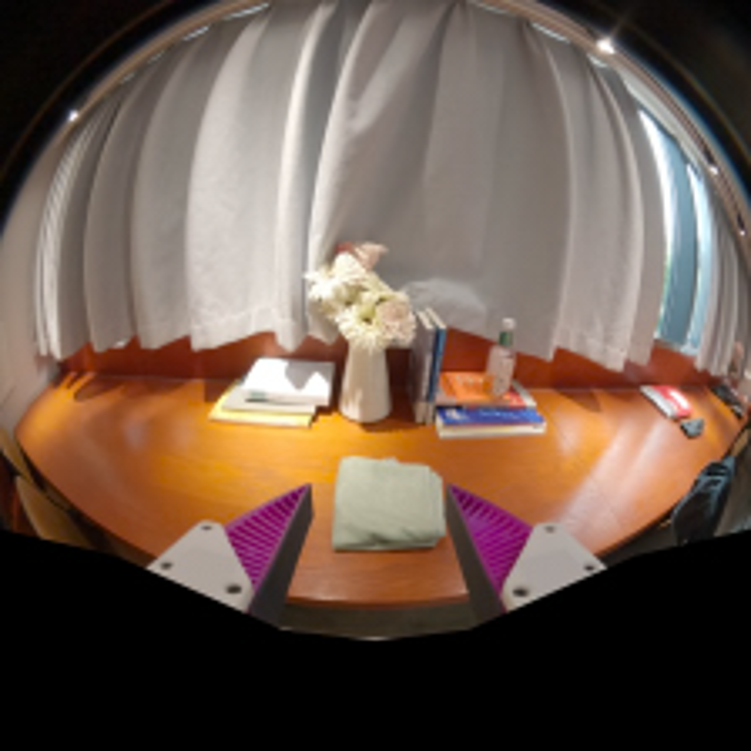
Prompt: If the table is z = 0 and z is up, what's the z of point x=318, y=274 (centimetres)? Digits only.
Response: 34.2

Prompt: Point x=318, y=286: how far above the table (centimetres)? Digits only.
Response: 32.2

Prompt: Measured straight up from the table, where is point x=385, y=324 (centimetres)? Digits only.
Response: 25.9

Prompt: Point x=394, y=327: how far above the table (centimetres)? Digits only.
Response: 25.5

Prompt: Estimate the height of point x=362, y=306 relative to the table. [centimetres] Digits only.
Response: 28.4

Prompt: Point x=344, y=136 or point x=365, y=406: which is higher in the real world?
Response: point x=344, y=136

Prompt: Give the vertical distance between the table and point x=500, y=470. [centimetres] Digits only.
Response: 0.0

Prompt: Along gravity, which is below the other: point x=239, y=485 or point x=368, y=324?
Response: point x=239, y=485

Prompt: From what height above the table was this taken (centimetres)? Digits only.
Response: 43.1

